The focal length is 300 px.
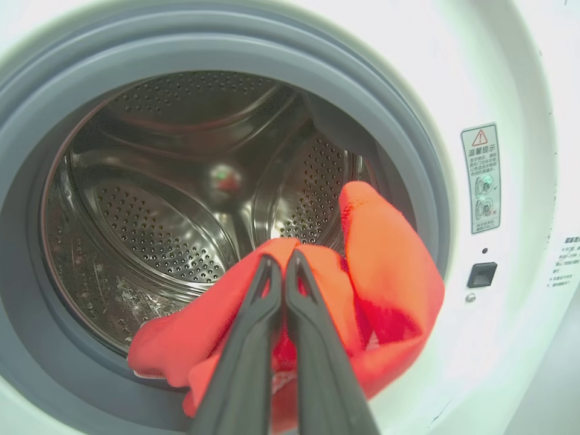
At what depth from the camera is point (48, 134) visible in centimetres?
13.7

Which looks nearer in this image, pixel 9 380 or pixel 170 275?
pixel 9 380

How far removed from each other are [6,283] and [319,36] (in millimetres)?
232

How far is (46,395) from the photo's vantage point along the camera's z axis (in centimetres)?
19.6

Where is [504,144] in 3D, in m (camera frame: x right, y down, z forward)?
(0.139, -0.047, 0.190)

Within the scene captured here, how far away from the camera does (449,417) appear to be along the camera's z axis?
0.896 ft

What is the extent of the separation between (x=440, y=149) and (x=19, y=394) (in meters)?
0.323

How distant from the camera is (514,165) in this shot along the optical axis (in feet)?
0.648

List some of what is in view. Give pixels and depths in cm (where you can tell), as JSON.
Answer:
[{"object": "cloth", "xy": [391, 265]}, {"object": "warning sticker", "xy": [481, 178], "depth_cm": 19.9}]

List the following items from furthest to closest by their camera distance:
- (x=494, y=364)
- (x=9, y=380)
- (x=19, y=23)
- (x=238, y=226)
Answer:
(x=238, y=226)
(x=494, y=364)
(x=9, y=380)
(x=19, y=23)

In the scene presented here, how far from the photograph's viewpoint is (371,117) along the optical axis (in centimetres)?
16.3

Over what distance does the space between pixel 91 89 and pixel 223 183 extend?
0.383 meters

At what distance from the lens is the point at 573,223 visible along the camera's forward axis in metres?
0.211

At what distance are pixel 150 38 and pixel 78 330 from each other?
0.247 metres

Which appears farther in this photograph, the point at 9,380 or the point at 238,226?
the point at 238,226

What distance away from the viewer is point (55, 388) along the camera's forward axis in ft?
0.652

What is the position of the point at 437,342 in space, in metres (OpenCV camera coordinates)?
(0.126, 0.107, 0.257)

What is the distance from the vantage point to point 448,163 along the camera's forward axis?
19.0 cm
